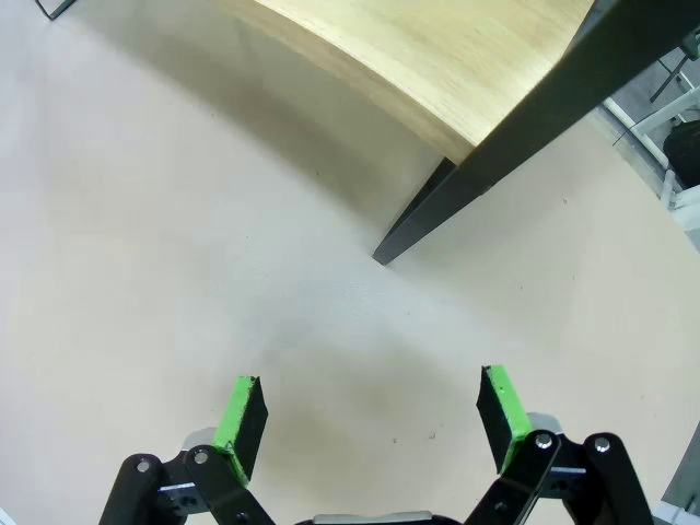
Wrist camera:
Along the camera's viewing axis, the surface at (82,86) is 24.8cm out.
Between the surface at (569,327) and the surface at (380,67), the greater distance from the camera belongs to the surface at (569,327).
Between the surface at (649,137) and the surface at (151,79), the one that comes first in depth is the surface at (151,79).
